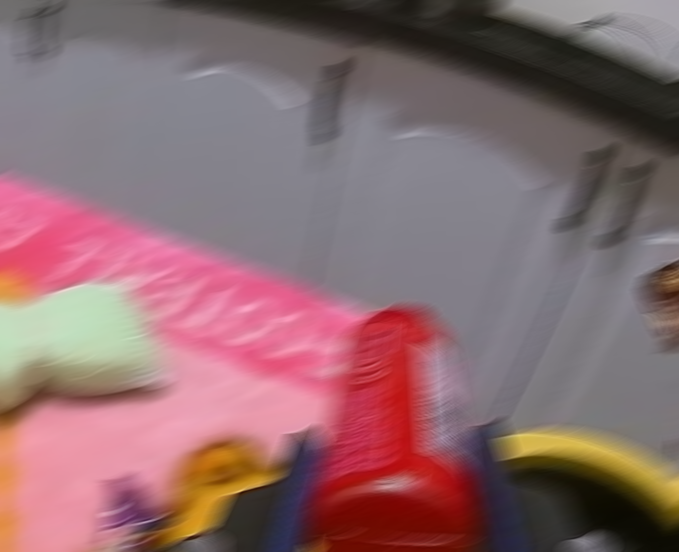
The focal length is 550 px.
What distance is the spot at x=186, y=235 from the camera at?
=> approximately 106.2 cm
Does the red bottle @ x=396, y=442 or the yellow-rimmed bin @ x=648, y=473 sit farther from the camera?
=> the yellow-rimmed bin
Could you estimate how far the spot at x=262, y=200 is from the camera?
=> approximately 94.2 cm
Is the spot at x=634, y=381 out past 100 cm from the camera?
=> nope
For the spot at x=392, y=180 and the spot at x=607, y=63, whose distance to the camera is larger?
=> the spot at x=607, y=63
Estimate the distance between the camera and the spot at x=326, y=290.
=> approximately 96.1 cm
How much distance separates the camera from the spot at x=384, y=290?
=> approximately 90.7 cm
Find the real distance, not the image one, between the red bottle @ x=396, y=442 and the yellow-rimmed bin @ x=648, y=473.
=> approximately 37.4 cm
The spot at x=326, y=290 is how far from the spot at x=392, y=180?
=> approximately 24.2 cm
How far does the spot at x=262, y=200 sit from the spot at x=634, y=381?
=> approximately 68.8 cm
